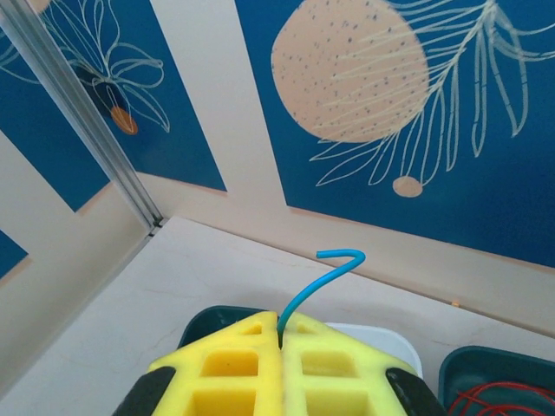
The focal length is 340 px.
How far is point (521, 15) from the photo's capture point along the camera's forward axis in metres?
0.256

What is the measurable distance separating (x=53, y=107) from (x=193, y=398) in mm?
696

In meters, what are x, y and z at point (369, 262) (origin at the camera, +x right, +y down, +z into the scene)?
(0.158, 0.091, 0.572)

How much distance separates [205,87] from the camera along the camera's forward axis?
46.8 centimetres

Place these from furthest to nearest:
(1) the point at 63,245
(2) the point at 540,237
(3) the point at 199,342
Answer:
(1) the point at 63,245, (2) the point at 540,237, (3) the point at 199,342

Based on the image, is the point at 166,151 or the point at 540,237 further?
the point at 166,151

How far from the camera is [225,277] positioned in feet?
2.131

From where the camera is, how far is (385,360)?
0.219 feet

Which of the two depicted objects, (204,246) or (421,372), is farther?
(204,246)

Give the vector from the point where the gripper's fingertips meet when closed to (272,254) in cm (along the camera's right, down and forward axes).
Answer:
(-0.7, 5.7, 57.4)

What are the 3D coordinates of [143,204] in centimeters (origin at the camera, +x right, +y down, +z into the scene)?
(-31.1, -0.7, 79.9)

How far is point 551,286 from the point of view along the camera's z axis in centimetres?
42.4

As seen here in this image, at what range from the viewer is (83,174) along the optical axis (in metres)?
0.677

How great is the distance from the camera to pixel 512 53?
0.276 meters

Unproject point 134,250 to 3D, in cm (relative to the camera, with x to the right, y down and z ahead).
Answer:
(-33.8, 10.3, 81.5)

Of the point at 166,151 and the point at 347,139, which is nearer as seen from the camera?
the point at 347,139

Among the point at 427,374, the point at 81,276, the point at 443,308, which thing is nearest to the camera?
the point at 427,374

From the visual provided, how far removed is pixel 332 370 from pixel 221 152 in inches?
19.83

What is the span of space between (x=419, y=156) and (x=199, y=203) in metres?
0.461

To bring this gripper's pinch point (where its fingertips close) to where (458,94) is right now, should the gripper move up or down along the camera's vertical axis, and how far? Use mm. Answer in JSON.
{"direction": "up", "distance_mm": 141}

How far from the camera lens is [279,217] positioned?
60.7cm

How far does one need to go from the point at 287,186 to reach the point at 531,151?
311 mm

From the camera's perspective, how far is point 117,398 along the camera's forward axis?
1.730 feet

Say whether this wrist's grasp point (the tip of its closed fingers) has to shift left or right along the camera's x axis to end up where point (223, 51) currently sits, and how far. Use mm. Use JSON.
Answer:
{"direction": "left", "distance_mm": 65}

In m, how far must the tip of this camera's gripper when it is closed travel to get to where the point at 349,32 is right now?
0.315

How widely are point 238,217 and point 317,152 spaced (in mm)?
271

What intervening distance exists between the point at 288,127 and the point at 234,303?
33.0 cm
